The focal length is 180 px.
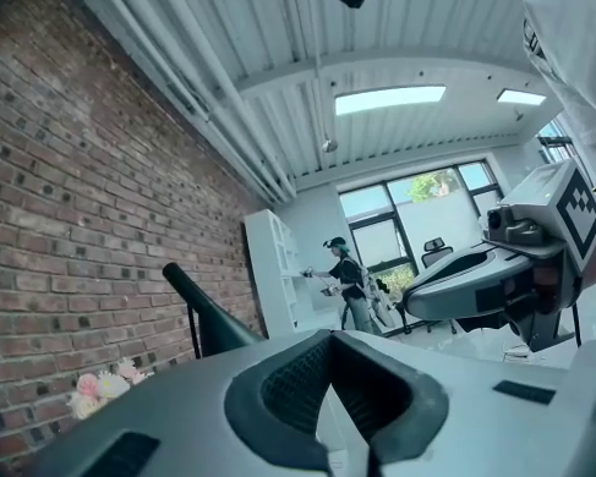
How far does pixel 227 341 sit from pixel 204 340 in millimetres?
51

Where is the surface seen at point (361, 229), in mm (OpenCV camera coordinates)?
(1134, -168, 3161)

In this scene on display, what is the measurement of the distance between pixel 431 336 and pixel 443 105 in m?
3.25

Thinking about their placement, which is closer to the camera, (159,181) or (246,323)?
(159,181)

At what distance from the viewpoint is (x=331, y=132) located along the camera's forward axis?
2288 millimetres

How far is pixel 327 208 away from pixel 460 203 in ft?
8.79

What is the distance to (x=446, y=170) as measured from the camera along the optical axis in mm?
2937

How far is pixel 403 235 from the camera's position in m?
2.93

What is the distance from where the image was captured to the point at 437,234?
2.76 m

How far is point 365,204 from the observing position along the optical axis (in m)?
3.22

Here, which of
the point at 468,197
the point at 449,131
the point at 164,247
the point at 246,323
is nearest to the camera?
the point at 164,247

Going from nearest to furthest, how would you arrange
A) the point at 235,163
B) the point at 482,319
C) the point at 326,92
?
the point at 482,319
the point at 326,92
the point at 235,163

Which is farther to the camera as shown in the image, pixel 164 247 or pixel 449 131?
pixel 449 131

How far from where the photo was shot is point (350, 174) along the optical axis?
303.6 cm

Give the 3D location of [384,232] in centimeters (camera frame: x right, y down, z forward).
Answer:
(154.4, -10.2, 305.3)

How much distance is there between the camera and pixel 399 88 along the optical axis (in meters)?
1.26

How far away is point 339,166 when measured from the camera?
3.11 meters

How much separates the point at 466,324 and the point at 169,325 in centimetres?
107.2

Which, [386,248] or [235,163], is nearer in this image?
[235,163]

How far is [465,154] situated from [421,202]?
4.957ft

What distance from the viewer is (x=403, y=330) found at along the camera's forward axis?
2.24 m

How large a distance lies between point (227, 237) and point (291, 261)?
2.749 ft

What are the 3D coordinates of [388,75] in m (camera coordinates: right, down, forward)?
(0.904, -1.791, 1.449)
